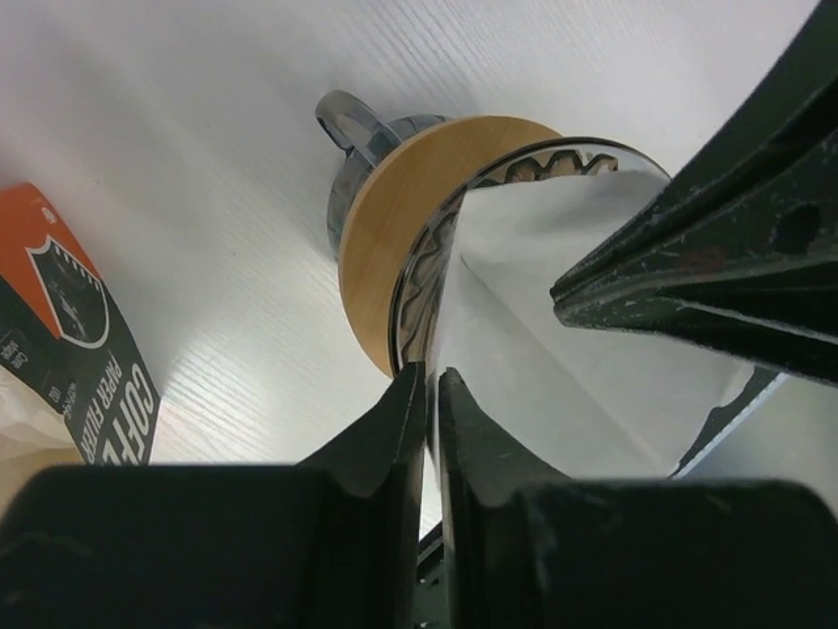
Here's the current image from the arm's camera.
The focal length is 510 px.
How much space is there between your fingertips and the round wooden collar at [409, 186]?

It's 7.8 centimetres.

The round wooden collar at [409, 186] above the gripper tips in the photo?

Yes.

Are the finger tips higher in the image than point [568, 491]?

Yes.

